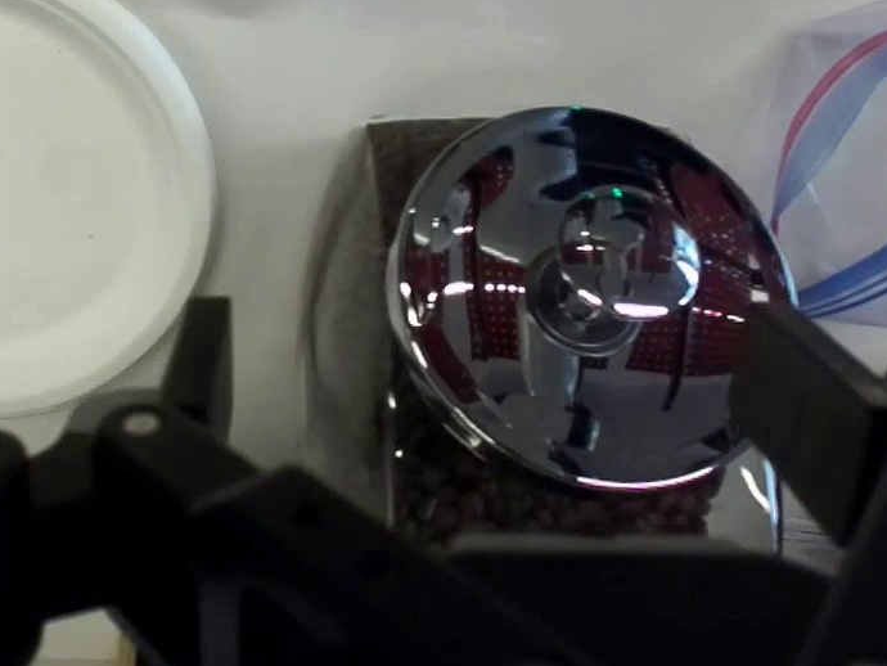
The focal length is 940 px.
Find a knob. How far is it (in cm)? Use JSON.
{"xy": [631, 261], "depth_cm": 29.5}
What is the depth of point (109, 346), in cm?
44.6
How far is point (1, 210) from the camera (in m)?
0.427
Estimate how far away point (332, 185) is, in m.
0.438
